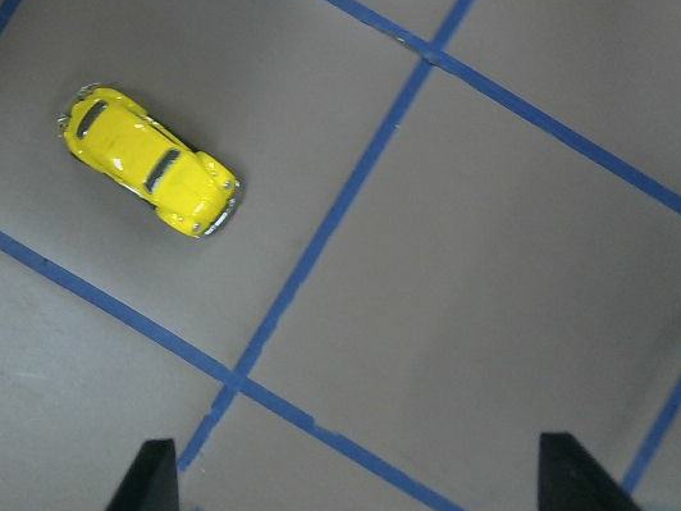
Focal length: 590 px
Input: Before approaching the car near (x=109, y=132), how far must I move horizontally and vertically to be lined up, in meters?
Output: 0.128m left; 0.100m up.
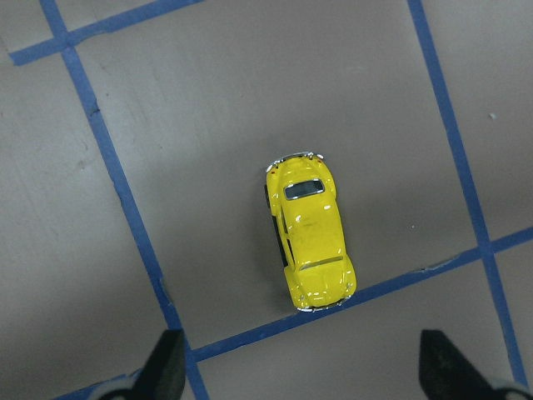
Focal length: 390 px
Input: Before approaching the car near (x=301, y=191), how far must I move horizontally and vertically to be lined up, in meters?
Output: 0.008m right; 0.054m up.
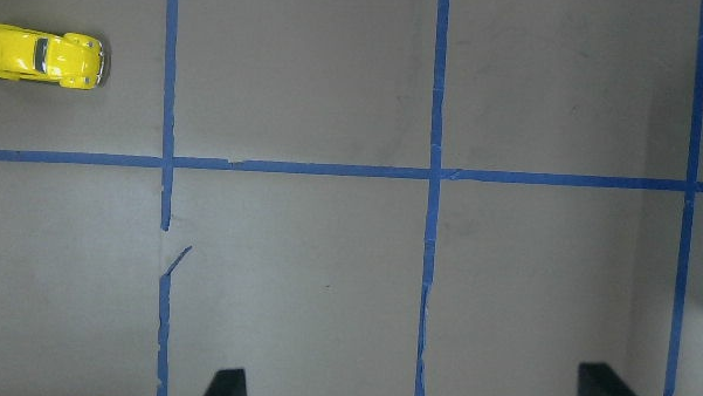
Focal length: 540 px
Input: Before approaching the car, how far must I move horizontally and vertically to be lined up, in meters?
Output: 0.270m left; 0.135m up.
